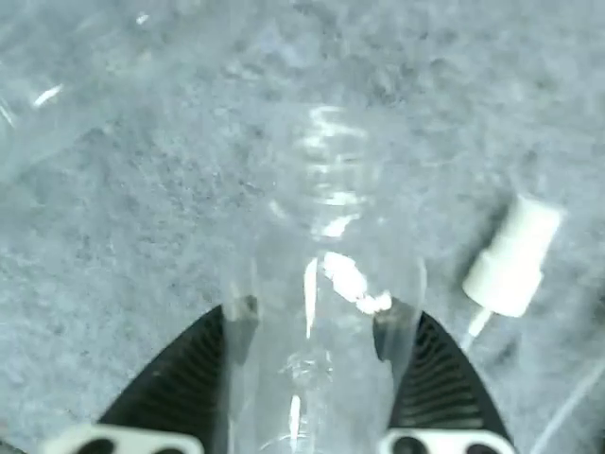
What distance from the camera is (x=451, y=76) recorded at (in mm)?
138

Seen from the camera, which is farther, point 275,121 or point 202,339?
point 275,121

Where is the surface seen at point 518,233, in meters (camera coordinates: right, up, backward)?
(0.071, -0.002, -0.149)

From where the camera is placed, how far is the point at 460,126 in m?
0.145

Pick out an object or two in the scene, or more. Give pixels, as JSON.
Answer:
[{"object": "clear bottle", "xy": [321, 246]}]

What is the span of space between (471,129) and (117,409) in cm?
13.0

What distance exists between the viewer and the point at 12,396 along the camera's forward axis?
202 mm

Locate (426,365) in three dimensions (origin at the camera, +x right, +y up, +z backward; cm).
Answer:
(2.6, -3.2, -10.0)

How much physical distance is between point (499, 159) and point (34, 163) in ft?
0.541

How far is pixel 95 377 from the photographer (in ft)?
0.642

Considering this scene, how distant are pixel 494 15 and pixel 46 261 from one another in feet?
0.603

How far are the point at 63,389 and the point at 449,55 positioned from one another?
0.215 metres

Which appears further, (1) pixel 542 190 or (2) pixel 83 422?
(2) pixel 83 422

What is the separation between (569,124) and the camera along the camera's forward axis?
144 mm

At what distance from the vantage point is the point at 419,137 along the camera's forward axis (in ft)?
0.481

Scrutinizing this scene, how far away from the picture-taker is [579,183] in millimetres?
153

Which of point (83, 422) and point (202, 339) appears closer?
point (202, 339)

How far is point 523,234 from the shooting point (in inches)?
5.81
